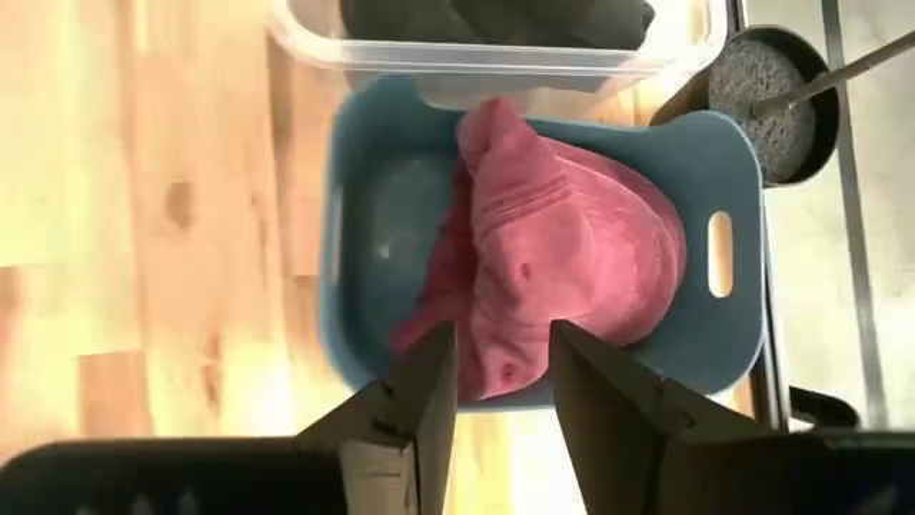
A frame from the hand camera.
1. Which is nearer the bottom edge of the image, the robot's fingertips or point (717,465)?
Point (717,465)
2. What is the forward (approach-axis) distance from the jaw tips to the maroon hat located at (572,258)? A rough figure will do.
15 cm
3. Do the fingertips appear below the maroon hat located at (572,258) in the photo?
Yes
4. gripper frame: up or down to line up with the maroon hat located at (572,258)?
Down
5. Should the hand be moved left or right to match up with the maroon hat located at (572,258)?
Right
